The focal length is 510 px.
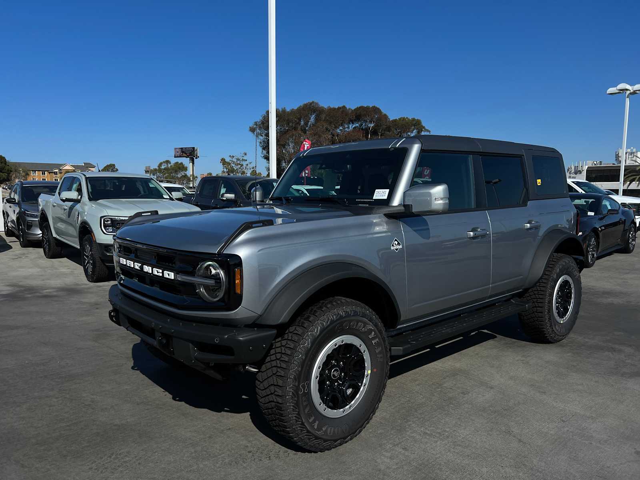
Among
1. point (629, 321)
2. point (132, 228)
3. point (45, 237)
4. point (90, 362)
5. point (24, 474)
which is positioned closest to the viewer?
point (24, 474)

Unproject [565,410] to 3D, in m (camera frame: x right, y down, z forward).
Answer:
(1.78, 1.23, 3.67)

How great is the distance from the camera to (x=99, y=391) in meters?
3.98

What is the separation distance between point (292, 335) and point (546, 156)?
390 cm

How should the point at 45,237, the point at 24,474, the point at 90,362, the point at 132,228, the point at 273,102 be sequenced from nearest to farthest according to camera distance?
the point at 24,474, the point at 132,228, the point at 90,362, the point at 45,237, the point at 273,102

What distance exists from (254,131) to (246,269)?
2.51m

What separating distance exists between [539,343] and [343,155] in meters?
2.93

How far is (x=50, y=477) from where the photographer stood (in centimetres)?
281

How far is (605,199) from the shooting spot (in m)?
11.3

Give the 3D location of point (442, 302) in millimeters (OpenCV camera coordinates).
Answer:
(973, 497, 4016)

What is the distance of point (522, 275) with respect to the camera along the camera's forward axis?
480cm

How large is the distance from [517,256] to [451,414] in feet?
5.87

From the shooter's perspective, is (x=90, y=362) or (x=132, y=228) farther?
(x=90, y=362)

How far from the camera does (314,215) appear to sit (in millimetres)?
3572

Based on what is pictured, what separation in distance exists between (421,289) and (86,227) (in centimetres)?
637

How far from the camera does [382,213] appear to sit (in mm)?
3557

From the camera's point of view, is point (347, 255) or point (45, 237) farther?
point (45, 237)

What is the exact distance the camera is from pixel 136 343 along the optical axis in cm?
518

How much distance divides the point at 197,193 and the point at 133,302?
30.9 feet

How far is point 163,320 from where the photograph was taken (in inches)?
123

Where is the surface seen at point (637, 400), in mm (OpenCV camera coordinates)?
(2416, 1218, 3846)

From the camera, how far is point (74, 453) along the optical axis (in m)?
3.06

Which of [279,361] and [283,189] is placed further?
[283,189]
